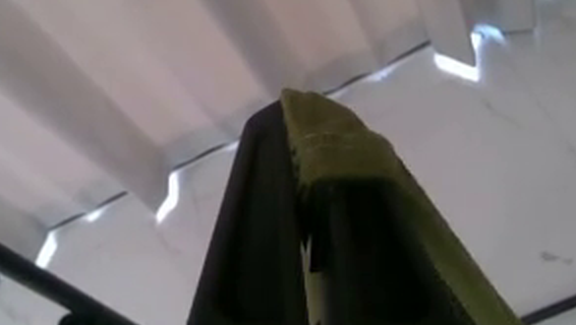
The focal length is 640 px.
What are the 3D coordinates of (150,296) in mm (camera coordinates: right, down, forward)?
(-327, 318, 1506)

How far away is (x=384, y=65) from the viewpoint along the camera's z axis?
1.579 meters

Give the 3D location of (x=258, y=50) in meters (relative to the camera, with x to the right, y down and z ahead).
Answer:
(-0.062, -0.239, 1.346)

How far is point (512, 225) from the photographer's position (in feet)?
4.198

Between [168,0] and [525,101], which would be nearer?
[168,0]

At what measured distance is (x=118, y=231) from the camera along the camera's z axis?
64.82 inches

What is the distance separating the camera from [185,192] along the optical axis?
5.346 ft

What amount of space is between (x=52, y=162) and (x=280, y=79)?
589 millimetres

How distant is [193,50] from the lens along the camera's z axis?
1369mm

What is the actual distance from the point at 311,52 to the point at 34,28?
24.15 inches

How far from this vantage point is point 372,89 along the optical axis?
1574 millimetres

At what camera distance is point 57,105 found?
1312 millimetres

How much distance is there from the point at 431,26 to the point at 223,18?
498 mm

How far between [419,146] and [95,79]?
0.733m

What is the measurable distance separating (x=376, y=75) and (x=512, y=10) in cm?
34.0

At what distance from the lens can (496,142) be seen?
1381mm

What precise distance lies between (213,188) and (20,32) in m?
0.604

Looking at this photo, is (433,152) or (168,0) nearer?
(168,0)

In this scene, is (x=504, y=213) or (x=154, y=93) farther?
(x=154, y=93)

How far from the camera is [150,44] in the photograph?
4.339 feet

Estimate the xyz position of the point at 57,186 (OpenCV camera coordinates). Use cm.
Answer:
(-58.5, 6.0, 158.9)
